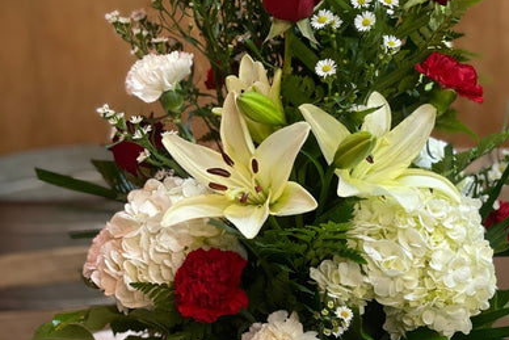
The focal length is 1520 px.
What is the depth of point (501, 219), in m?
1.41
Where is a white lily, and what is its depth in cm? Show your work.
Pixel: (382, 152)
Opposite edges: (301, 112), (459, 194)
Apparent span = sqrt((459 - 301)^2 + (194 - 112)^2) = 178 px
Physical span: about 15.1 cm
Depth = focal length * physical span / apparent span = 1520 * 15.1 / 178 = 128.9 cm
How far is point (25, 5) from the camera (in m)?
3.87
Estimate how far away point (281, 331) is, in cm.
126.4
